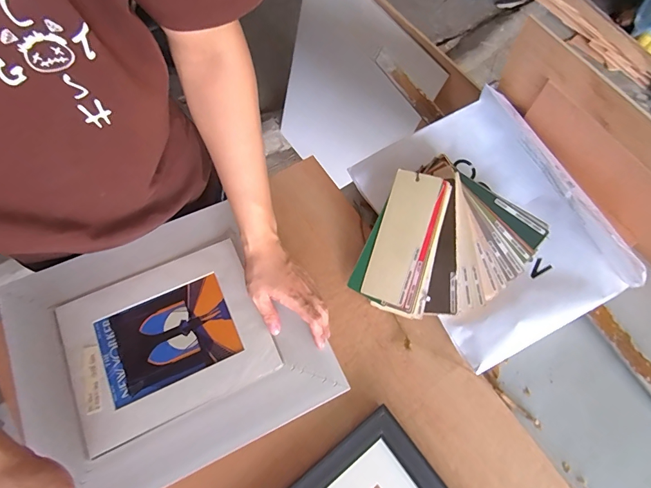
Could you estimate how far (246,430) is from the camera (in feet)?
1.578

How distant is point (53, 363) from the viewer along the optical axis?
49.2cm

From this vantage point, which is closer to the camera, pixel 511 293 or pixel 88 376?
pixel 88 376

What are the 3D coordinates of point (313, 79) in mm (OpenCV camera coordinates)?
(-40, -546, 1246)

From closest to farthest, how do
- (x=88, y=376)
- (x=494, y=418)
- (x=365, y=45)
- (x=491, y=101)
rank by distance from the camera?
(x=88, y=376) < (x=494, y=418) < (x=491, y=101) < (x=365, y=45)

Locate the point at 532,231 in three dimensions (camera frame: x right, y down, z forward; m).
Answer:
(0.314, -0.019, 0.565)

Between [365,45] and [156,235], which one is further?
[365,45]

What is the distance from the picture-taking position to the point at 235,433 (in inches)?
18.91

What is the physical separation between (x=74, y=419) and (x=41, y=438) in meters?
0.039

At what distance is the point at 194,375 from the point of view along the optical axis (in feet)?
1.638

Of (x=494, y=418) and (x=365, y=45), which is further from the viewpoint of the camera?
(x=365, y=45)

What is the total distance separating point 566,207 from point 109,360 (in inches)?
27.92

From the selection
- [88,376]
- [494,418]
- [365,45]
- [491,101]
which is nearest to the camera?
[88,376]

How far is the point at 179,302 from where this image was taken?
0.530m

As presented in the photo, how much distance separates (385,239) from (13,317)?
528 millimetres

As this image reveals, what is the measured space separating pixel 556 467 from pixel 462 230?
0.360 metres

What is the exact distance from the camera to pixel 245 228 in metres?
0.472

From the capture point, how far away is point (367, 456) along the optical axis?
50.4 cm

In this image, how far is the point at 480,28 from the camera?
5.858ft

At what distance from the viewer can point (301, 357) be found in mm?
510

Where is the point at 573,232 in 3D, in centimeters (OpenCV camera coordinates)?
(39.4, -1.9, 59.3)

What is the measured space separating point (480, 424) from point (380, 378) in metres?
0.155
